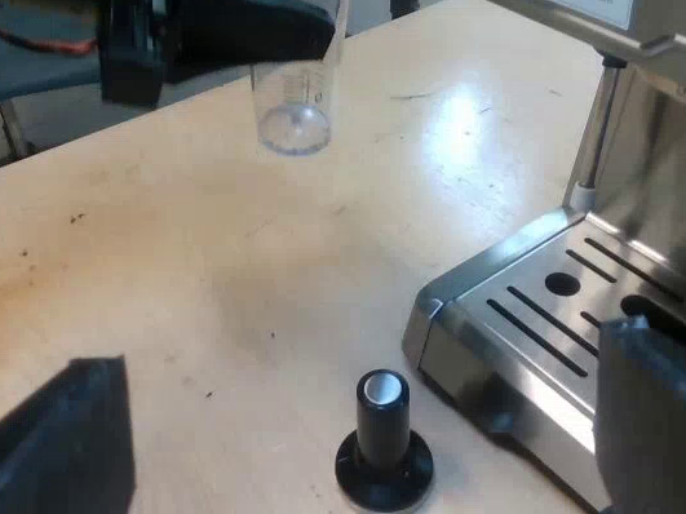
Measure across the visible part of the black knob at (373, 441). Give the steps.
Actual size ≈ 4.0 cm
Opposite edges: (345, 441), (423, 441)
Size in the image = 423 - 345 = 78 px
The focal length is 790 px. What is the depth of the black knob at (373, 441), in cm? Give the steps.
Depth = focal length × actual size / size in the image = 790 × 4.0 / 78 = 40.5 cm
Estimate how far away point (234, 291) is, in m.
0.516
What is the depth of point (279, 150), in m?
0.409
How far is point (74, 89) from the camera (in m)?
2.113
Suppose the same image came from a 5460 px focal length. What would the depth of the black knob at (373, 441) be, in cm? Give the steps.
Depth = focal length × actual size / size in the image = 5460 × 4.0 / 78 = 280.0 cm
